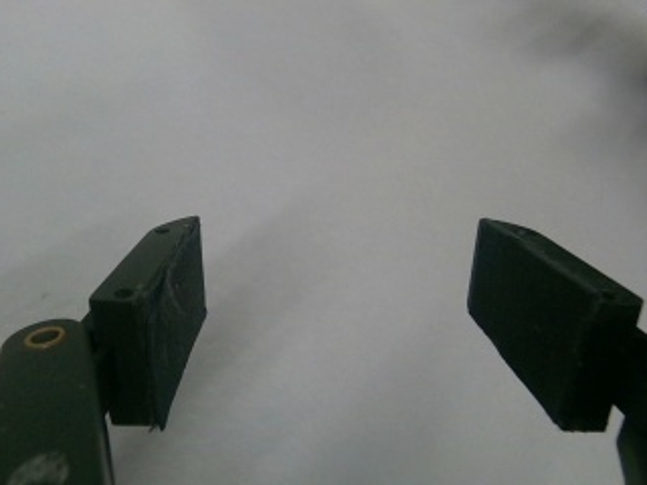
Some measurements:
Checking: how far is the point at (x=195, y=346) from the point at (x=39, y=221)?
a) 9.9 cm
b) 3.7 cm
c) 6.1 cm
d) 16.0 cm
c
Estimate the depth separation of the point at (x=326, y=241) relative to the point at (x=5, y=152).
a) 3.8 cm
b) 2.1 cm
a
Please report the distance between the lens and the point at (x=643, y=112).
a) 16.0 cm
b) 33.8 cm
b
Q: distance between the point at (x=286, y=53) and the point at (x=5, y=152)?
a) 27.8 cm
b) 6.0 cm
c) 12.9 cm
c
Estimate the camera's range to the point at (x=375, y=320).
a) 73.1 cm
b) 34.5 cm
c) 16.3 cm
c
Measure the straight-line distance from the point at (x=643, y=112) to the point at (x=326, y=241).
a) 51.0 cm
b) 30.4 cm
b
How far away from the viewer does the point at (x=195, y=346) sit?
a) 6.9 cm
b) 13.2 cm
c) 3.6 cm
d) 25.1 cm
b
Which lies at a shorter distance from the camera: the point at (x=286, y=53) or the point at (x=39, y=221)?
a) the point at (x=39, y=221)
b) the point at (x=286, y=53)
a
